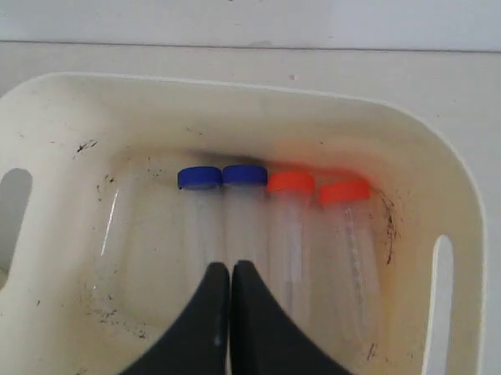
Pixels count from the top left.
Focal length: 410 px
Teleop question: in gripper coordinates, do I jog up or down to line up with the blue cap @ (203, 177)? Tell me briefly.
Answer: It's down in the gripper's frame.
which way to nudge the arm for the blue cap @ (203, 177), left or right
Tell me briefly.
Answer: I'd say left.
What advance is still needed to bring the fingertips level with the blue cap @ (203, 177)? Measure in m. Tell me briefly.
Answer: Approx. 0.192 meters.
